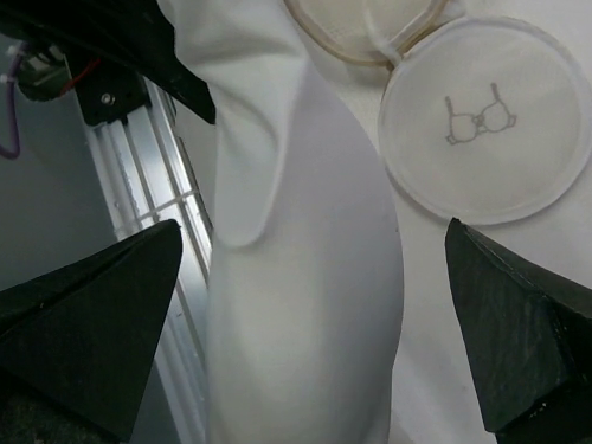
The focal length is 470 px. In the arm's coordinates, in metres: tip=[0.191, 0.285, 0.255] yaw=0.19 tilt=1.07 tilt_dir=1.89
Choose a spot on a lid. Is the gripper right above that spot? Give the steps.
Lid: pixel (488, 116)
Going straight down, the gripper lands at: (311, 230)
Offset right in the picture ≈ 0.077 m
Offset up in the picture ≈ 0.102 m
Picture right, in the arm's axes = (cos(yaw), sin(yaw)) = (cos(0.19), sin(0.19)) = (0.982, 0.189)
Picture up, in the arm's axes = (-sin(yaw), cos(yaw)) = (-0.189, 0.982)
Move = offset right · picture right + offset up · picture up = 0.077 · (0.982, 0.189) + 0.102 · (-0.189, 0.982) = (0.056, 0.115) m
Target = tip + move = (0.191, 0.285) + (0.056, 0.115) = (0.247, 0.400) m
Distance to move = √(0.056² + 0.115²) = 0.128 m
Lined up (within 0.02 m)? 0.128 ≥ 0.02, so no
